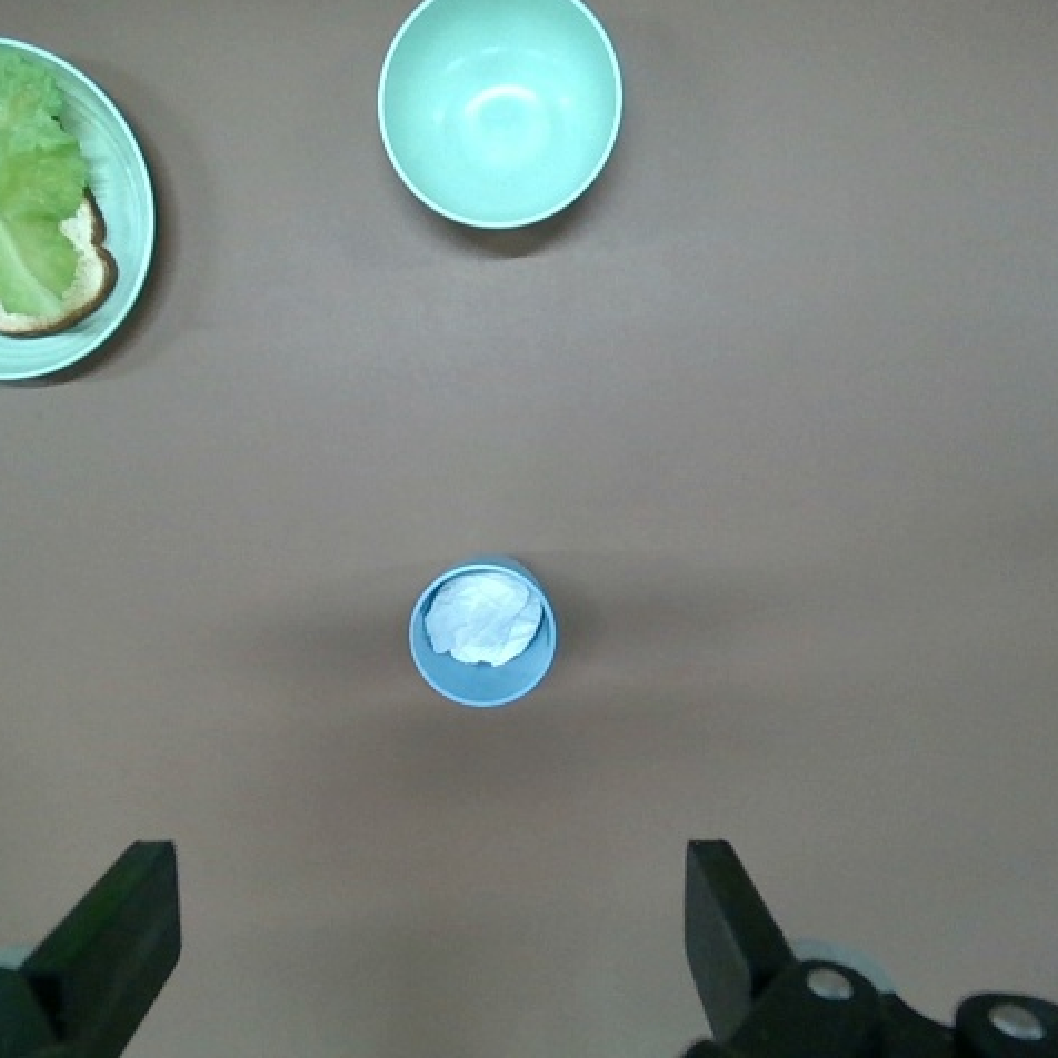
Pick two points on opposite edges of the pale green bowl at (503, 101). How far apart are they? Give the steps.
Actual size ≈ 13.7 cm
Opposite edges: (378, 110), (621, 110)
Apparent size = 621 − 378 = 243 px
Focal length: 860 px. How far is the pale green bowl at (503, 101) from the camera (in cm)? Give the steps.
Depth = focal length × actual size ÷ apparent size = 860 × 13.7 ÷ 243 = 48.5 cm
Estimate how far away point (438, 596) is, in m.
0.529
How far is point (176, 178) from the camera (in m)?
0.538
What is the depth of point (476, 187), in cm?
51.9
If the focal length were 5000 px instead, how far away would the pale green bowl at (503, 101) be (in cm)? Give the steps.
Depth = focal length × actual size ÷ apparent size = 5000 × 13.7 ÷ 243 = 281.9 cm
